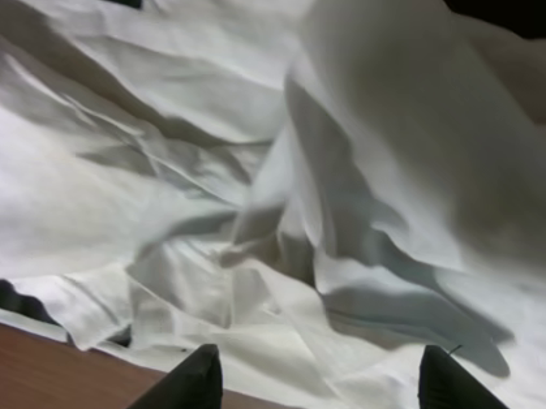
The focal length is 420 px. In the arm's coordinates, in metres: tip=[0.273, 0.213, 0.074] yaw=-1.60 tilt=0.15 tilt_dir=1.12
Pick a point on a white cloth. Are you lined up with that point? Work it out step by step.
White cloth: at (321, 181)
Where the gripper would land: (340, 286)
Error right in the picture ≈ -0.006 m
Error up in the picture ≈ 0.034 m
Picture right, in the arm's axes = (cos(yaw), sin(yaw)) = (cos(-1.60), sin(-1.60)) = (-0.029, -1.000)
Picture up, in the arm's axes = (-sin(yaw), cos(yaw)) = (1.000, -0.029)
Move = error right · picture right + error up · picture up = -0.006 · (-0.029, -1.000) + 0.034 · (1.000, -0.029) = (0.034, 0.005) m
Goal = tip + move = (0.273, 0.213) + (0.034, 0.005) = (0.307, 0.218) m
Distance to move = √(0.034² + 0.005²) = 0.034 m
Lined up (within 0.02 m)? 0.034 ≥ 0.02, so no
